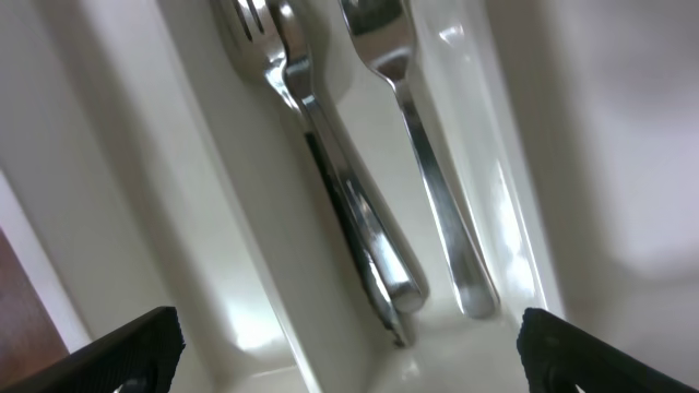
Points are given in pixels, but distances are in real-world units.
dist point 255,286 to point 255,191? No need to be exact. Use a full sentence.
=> Going straight from point 255,286 to point 255,191 covers 74 millimetres.
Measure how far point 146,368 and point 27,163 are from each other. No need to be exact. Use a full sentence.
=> As the crow flies, point 146,368 to point 27,163 is 148 millimetres.
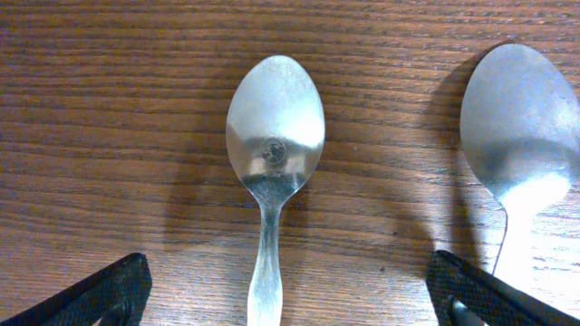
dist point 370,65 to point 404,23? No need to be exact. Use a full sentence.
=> Going straight from point 370,65 to point 404,23 covers 15 millimetres.
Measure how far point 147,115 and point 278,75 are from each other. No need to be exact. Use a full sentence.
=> As the crow flies, point 147,115 to point 278,75 is 47 millimetres.
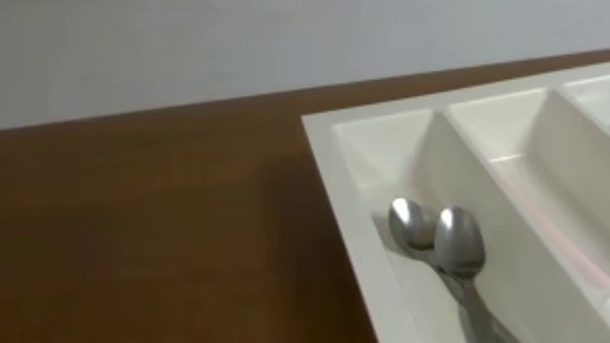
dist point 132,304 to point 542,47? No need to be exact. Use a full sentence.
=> Going straight from point 132,304 to point 542,47 covers 442 millimetres.
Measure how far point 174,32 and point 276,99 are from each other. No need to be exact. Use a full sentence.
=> As the crow flies, point 174,32 to point 276,99 is 106 millimetres.
